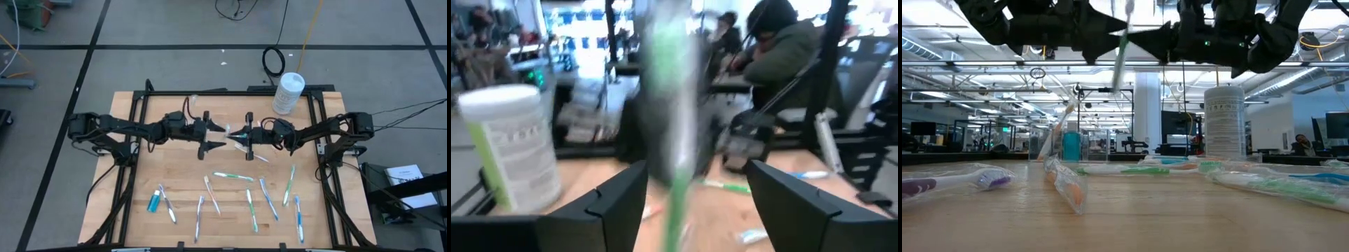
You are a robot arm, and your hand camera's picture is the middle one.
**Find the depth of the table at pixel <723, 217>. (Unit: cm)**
About 39.5 cm.

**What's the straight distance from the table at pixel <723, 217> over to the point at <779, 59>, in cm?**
Approximately 80.7 cm.

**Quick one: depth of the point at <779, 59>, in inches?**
The depth is 37.8 in.

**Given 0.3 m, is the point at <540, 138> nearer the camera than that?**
no

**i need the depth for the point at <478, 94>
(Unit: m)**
About 0.340 m from the camera.

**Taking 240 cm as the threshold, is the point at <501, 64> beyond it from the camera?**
yes

